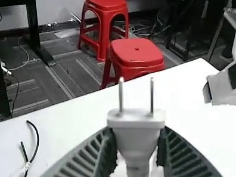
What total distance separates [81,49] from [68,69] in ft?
0.98

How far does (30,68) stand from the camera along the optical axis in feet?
6.19

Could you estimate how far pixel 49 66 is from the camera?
191.4 centimetres

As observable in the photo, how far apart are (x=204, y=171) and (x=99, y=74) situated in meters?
1.81

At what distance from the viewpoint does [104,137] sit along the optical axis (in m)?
0.11

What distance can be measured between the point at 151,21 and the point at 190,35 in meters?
0.62

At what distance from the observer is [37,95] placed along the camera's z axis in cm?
167.0

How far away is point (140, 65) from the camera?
135.7 centimetres

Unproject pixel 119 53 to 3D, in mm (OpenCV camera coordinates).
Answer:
(8, -183, 1396)

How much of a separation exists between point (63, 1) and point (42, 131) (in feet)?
6.05

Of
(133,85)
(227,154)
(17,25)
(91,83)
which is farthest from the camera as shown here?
(17,25)

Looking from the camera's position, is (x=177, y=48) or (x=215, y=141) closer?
(x=215, y=141)

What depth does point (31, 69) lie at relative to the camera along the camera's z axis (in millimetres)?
1868

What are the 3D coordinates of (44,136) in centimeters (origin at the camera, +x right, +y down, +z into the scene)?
(-14.6, 9.5, 55.5)

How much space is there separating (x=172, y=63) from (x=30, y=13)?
1.04 meters

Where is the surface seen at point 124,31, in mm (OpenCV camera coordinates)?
(47, -427, 2025)

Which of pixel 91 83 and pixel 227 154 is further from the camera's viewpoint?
pixel 91 83

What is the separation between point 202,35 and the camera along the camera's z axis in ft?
7.14

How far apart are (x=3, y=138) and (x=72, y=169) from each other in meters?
0.51

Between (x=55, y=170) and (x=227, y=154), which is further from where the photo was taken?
(x=227, y=154)

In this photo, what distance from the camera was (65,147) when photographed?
535 millimetres

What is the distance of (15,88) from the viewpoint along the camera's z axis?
1708 millimetres

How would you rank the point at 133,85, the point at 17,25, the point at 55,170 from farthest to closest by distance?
the point at 17,25
the point at 133,85
the point at 55,170
